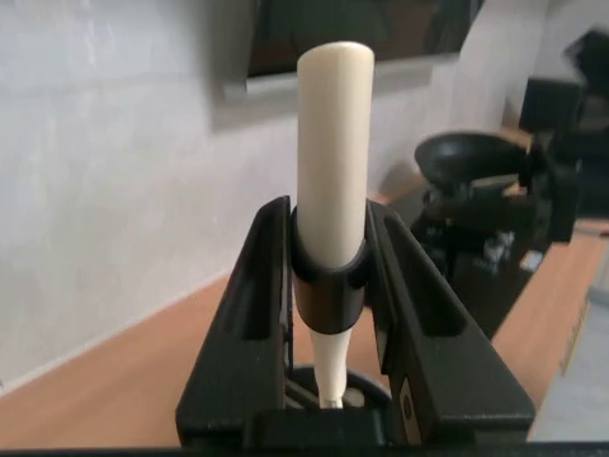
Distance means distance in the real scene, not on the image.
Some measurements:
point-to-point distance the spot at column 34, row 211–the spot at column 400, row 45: 765 millimeters
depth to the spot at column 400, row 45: 889 millimeters
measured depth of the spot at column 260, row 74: 640 millimeters
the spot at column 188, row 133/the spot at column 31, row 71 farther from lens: The spot at column 188, row 133
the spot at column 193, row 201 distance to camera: 779 millimeters
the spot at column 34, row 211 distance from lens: 562 millimeters
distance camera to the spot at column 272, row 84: 652 millimeters
